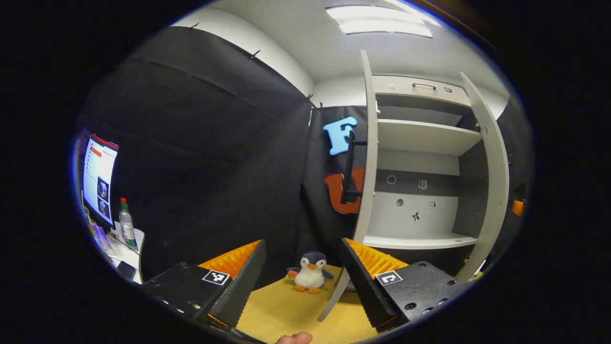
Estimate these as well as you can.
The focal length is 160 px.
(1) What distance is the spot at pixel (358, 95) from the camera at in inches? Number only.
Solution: 64.0
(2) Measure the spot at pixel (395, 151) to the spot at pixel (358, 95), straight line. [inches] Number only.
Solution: 56.6
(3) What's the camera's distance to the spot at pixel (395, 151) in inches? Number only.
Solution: 24.7
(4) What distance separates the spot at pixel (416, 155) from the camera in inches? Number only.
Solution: 23.0
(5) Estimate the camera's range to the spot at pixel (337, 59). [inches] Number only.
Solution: 54.1
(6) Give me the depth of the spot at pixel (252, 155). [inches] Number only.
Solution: 29.1
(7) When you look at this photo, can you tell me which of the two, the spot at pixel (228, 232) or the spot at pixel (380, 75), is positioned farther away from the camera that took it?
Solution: spot at pixel (228, 232)
